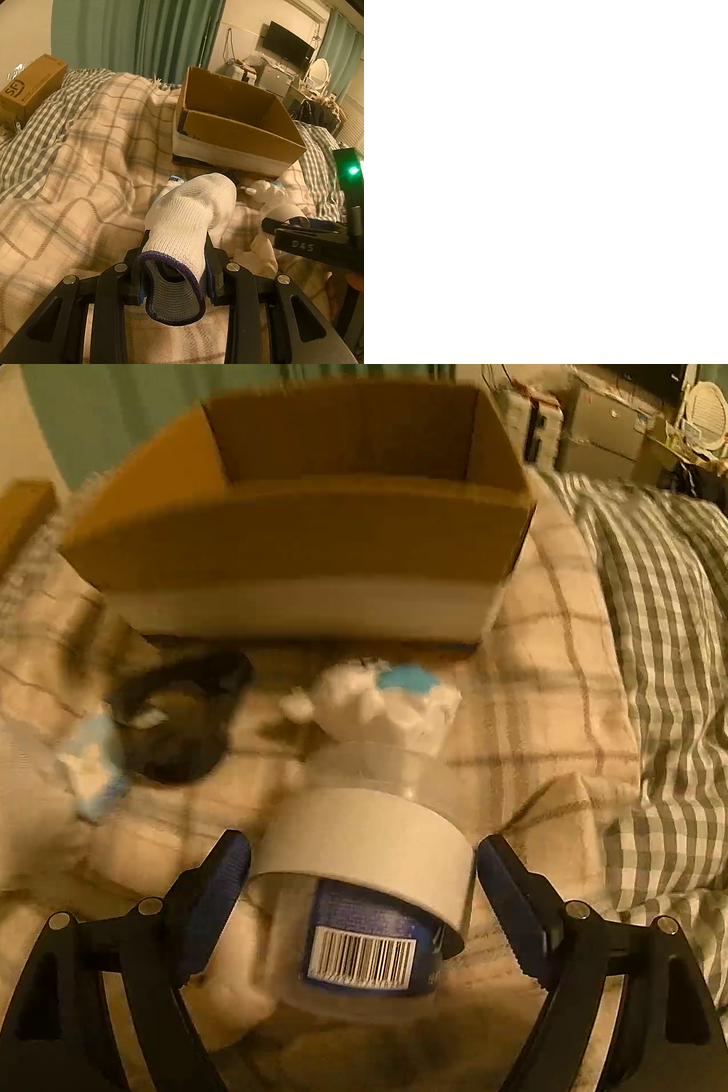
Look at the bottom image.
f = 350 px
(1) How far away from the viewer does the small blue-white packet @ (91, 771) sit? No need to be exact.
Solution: Around 5 inches
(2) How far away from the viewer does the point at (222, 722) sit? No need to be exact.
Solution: Around 6 inches
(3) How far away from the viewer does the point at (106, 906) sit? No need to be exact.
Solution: Around 5 inches
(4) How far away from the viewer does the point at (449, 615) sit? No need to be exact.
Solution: Around 6 inches
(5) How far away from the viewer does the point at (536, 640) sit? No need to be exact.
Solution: Around 7 inches
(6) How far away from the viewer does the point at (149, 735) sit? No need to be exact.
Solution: Around 6 inches
